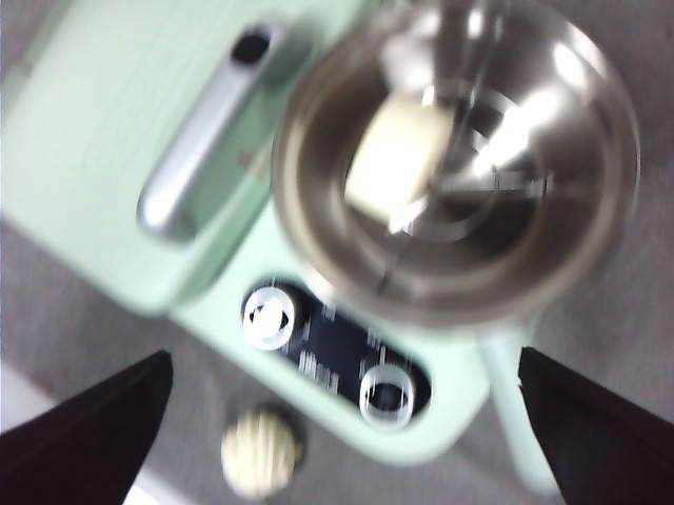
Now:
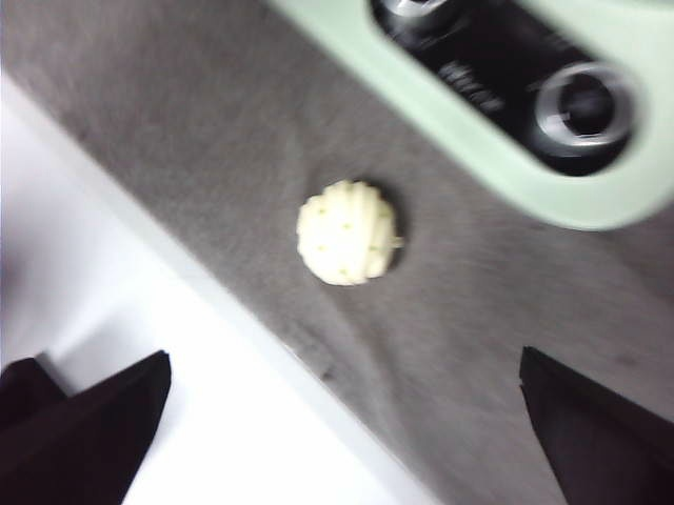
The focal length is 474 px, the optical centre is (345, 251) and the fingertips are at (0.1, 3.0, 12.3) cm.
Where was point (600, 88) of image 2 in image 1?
[393, 385]
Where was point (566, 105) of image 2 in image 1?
[373, 395]
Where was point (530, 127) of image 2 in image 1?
[359, 400]
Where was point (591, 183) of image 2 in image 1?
[395, 439]
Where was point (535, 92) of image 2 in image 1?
[360, 380]
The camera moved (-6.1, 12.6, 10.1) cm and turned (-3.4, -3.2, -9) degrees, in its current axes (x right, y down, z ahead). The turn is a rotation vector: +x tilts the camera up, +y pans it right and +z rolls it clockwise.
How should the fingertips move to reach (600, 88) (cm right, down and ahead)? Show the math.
In image 1: (393, 385)
Lens distortion: small
With the camera's turn undone = (393, 385) rotated by (3.4, 3.2, 9) degrees = (400, 364)
Parallax in y = 364 - 88 = 276 px
Pixels from centre = 364 - 251 = 113 px
Depth = (focal length * move down - pixels from centre * move ahead) / parallax = (474 * 12.6 - 113 * 10.1) / 276 = (5972.4 - 1141.3) / 276 = 4831.1 / 276 = 17.5 cm
Right of the camera = (x - centre x) * depth / focal length = (600 - 345) * 17.5 / 474 = 9.4 cm
Down from the camera = (y - centre y) * depth / focal length = (88 - 251) * 17.5 / 474 = -6.0 cm
From the fingertips = (right, down, depth) - fingertips = (9.4, -6.0, 17.5) - (0.1, 3.0, 12.3) = (9.3, -9.0, 5.2) cm
Would closing now pinch that exact spot? no
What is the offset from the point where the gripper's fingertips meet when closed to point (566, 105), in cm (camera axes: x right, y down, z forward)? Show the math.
In image 1: (373, 395)
Lens distortion: small
With the camera's turn undone = (373, 395) rotated by (3.4, 3.2, 9) degrees = (378, 370)
Parallax in y = 370 - 105 = 265 px
Pixels from centre = 370 - 251 = 119 px
Depth = (focal length * move down - pixels from centre * move ahead) / parallax = (474 * 12.6 - 119 * 10.1) / 265 = (5972.4 - 1201.9) / 265 = 4770.5 / 265 = 18.0 cm
Right of the camera = (x - centre x) * depth / focal length = (566 - 345) * 18.0 / 474 = 8.4 cm
Down from the camera = (y - centre y) * depth / focal length = (105 - 251) * 18.0 / 474 = -5.5 cm
From the fingertips = (right, down, depth) - fingertips = (8.4, -5.5, 18.0) - (0.1, 3.0, 12.3) = (8.3, -8.5, 5.7) cm
Would closing now pinch that exact spot? no
